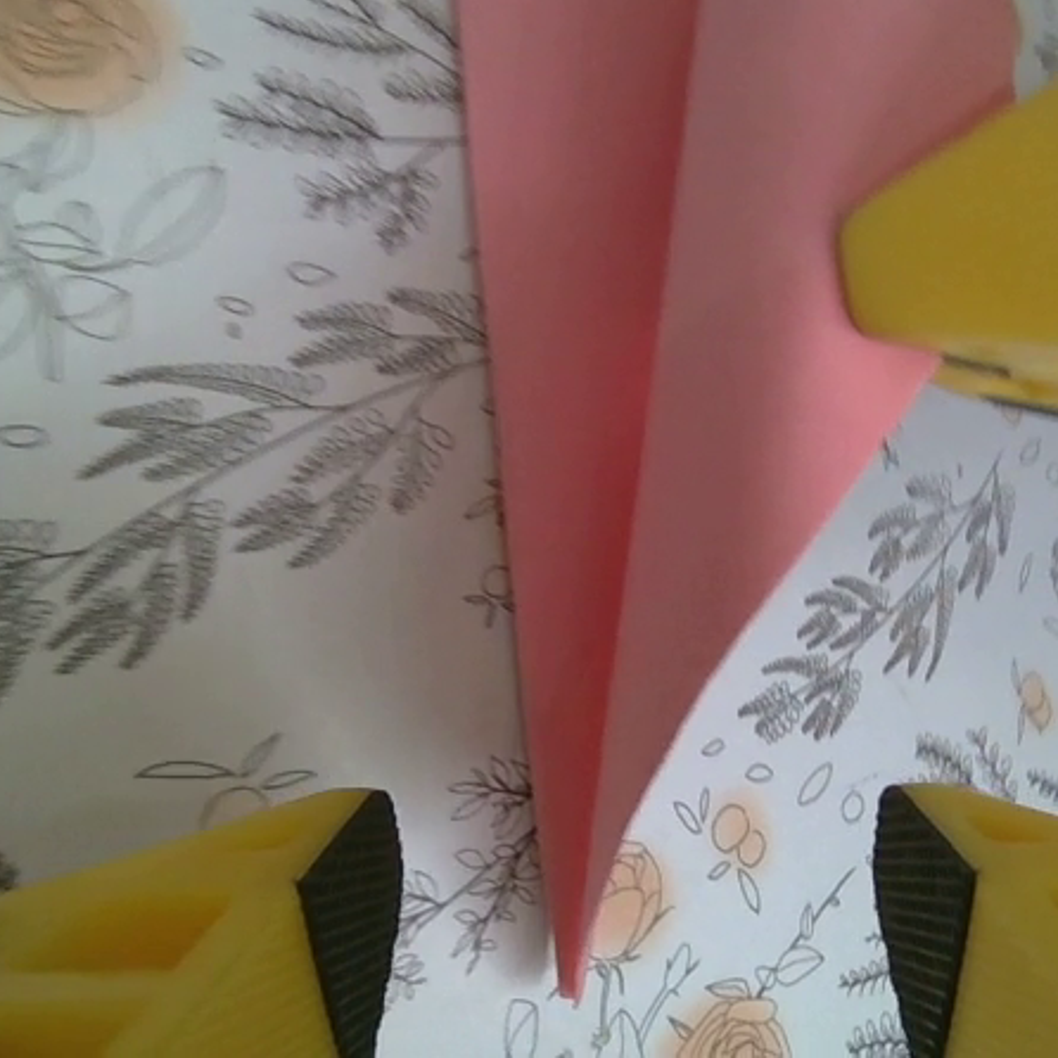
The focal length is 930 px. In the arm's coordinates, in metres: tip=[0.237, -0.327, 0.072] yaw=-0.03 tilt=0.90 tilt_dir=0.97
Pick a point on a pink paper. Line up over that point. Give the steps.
Pink paper: pixel (857, 39)
Going straight down, the gripper lands at: (424, 802)
Offset right in the picture ≈ 0.018 m
Offset up in the picture ≈ 0.089 m
Picture right, in the arm's axes = (cos(yaw), sin(yaw)) = (cos(-0.03), sin(-0.03)) = (1.000, -0.030)
Picture up, in the arm's axes = (-sin(yaw), cos(yaw)) = (0.030, 1.000)
Move = offset right × picture right + offset up × picture up = 0.018 × (1.000, -0.030) + 0.089 × (0.030, 1.000) = (0.021, 0.088) m
Target = tip + move = (0.237, -0.327) + (0.021, 0.088) = (0.258, -0.239) m
Distance to move = √(0.021² + 0.088²) = 0.090 m
Lined up to begin with (within 0.02 m)? 0.090 ≥ 0.02, so no
